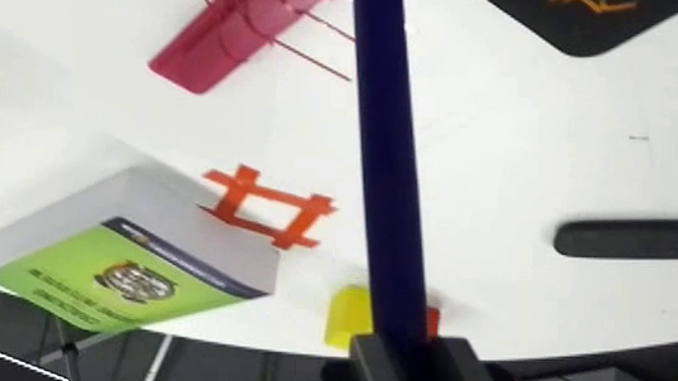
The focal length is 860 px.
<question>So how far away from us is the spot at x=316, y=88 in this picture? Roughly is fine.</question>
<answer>0.58 m.</answer>
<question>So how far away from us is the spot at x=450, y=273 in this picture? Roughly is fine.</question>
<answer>0.79 m.</answer>
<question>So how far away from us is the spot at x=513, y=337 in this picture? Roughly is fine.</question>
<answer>0.90 m.</answer>
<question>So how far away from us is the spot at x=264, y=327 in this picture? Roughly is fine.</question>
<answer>0.97 m.</answer>
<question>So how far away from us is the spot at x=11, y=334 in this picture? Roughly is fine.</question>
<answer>2.55 m.</answer>
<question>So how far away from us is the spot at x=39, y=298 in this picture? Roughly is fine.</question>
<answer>0.85 m.</answer>
